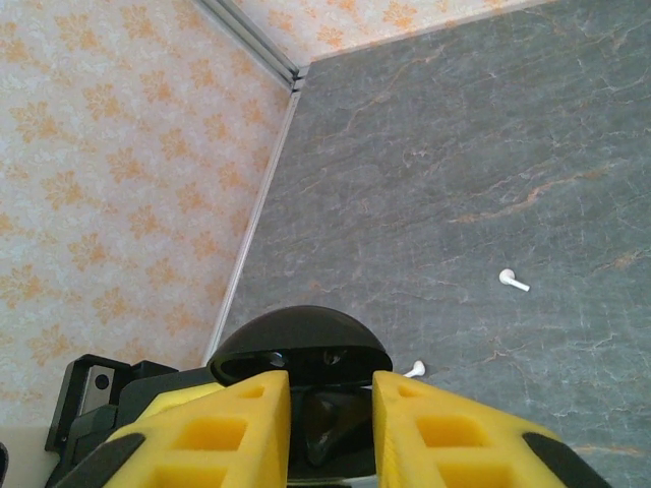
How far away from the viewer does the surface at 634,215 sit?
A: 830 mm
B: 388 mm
B
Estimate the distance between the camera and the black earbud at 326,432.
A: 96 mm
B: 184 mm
A
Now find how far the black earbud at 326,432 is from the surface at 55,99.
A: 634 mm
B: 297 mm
A
